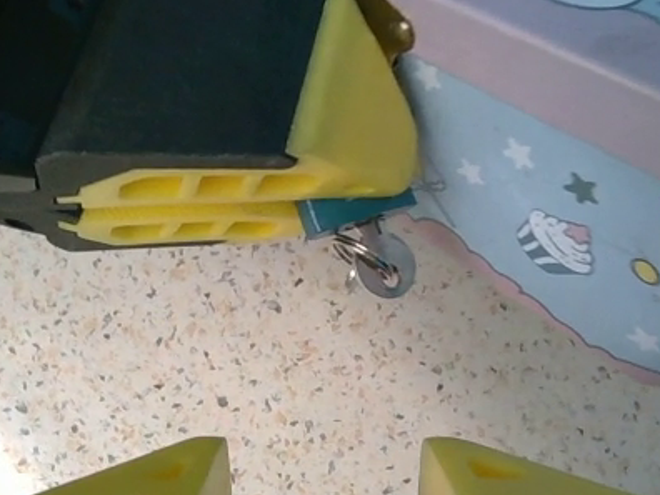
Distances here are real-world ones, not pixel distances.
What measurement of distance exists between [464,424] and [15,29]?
0.583ft

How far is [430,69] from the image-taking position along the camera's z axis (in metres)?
0.128

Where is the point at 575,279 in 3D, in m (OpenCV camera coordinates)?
(0.052, 0.007, 0.139)

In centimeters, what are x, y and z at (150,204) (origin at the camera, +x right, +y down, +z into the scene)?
(-3.1, -0.8, 11.3)

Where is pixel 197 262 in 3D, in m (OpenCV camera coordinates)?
(-0.048, 0.005, 0.234)

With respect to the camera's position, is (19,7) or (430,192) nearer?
(19,7)

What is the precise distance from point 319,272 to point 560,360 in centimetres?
8.7

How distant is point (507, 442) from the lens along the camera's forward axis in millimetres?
216

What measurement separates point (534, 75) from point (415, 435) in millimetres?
139

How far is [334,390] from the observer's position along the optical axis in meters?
0.222

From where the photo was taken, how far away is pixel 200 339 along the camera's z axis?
0.228 metres

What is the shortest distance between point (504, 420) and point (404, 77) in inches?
5.16

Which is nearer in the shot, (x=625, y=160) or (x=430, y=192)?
(x=625, y=160)

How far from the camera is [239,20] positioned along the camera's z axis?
0.340 ft

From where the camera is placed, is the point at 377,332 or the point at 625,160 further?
the point at 377,332

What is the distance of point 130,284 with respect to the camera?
0.765ft

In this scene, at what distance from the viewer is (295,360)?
22.5 cm

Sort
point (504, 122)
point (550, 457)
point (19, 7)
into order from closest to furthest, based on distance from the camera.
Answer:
point (19, 7) → point (504, 122) → point (550, 457)

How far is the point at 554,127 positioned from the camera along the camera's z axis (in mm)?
120

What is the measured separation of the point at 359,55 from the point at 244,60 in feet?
0.075

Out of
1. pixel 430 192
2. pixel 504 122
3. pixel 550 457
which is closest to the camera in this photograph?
pixel 504 122

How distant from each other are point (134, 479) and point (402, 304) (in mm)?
158

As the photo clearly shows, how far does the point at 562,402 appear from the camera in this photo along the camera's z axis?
0.714ft
